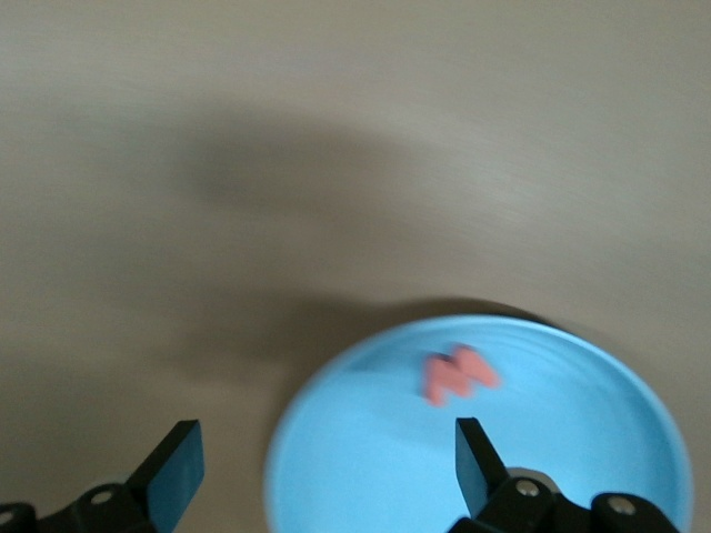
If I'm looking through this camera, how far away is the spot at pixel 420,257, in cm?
roughly 20.7 cm
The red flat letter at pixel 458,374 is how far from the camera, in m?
roughly 0.211 m
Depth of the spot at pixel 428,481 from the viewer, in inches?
roughly 9.1 in
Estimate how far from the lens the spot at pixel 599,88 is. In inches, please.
roughly 7.3 in
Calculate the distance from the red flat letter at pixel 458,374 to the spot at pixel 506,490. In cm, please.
roughly 10.8 cm
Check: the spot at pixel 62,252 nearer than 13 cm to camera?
no
